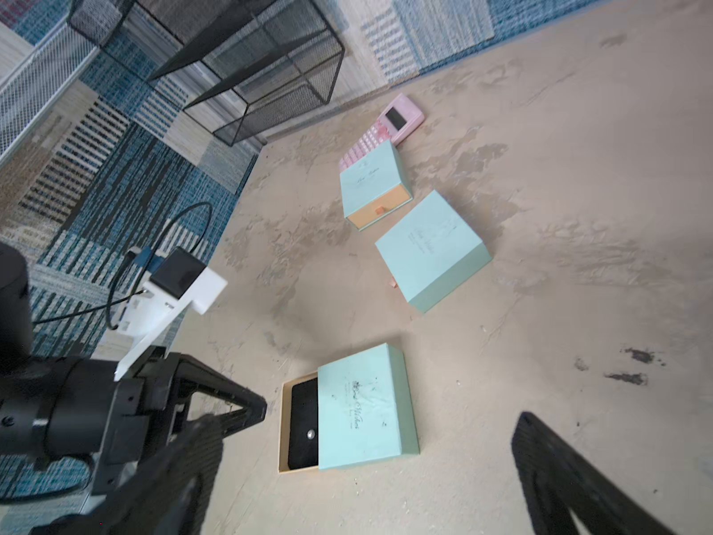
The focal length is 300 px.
Tell me which of the point at <501, 28> and the point at <178, 261> is more distant from the lens. The point at <501, 28>
What's the 3D distance the point at <140, 67> to the point at <338, 231>? Use centimeters. 60.4 cm
Do you think the point at <176, 96> or the point at <338, 231> is closer to the camera? The point at <338, 231>
Verify: the point at <160, 161> has smaller depth from the camera than the point at <682, 69>. No
30 cm — is the point at <140, 67> closer than that to the camera? No
